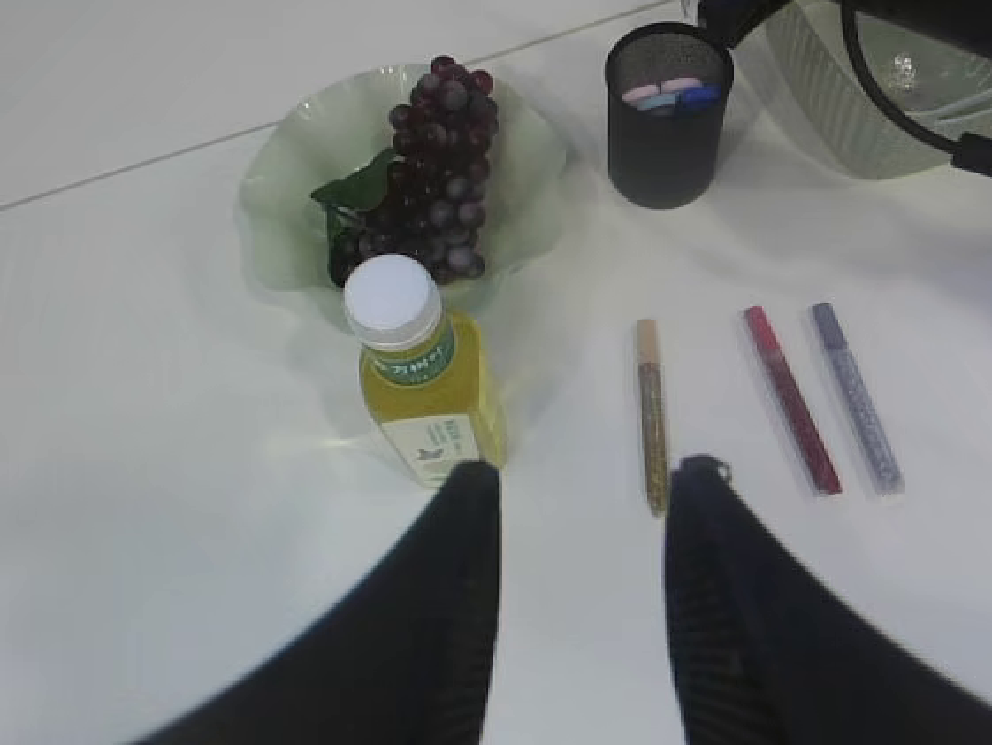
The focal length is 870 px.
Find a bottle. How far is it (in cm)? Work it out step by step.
Location: (427, 381)
Opposite edges: (361, 384), (481, 351)
Span in the image = √((481 − 361)² + (384 − 351)²) = 124 px
Actual span ≈ 6.0 cm
Distance from the camera = focal length × actual span ÷ span in the image = 870 × 6.0 ÷ 124 = 42.1 cm
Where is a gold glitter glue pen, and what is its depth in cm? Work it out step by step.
Location: (655, 427)
Opposite edges: (646, 320), (659, 515)
Span in the image = √((659 − 646)² + (515 − 320)²) = 195 px
Actual span ≈ 12.9 cm
Distance from the camera = focal length × actual span ÷ span in the image = 870 × 12.9 ÷ 195 = 57.6 cm
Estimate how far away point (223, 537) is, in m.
0.53
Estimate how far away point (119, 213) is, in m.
0.65
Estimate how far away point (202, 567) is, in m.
0.52
